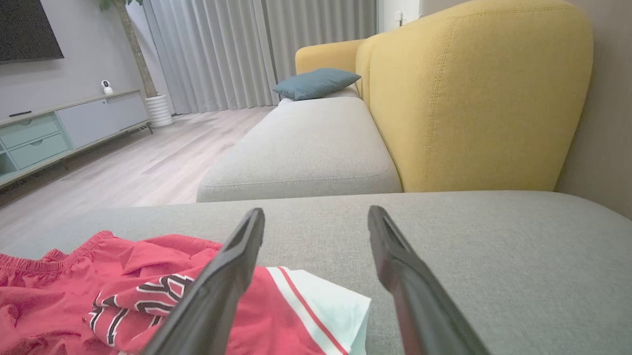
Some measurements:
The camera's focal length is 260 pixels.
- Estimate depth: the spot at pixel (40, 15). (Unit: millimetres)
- about 2074 millimetres
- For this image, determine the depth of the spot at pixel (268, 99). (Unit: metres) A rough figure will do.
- about 3.84 metres
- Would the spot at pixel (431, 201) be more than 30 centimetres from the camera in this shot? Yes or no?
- yes
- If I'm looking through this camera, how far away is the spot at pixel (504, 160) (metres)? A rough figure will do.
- about 0.52 metres
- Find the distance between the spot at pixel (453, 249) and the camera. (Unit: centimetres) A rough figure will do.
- about 31 centimetres
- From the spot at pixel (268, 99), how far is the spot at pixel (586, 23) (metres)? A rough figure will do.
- about 3.70 metres
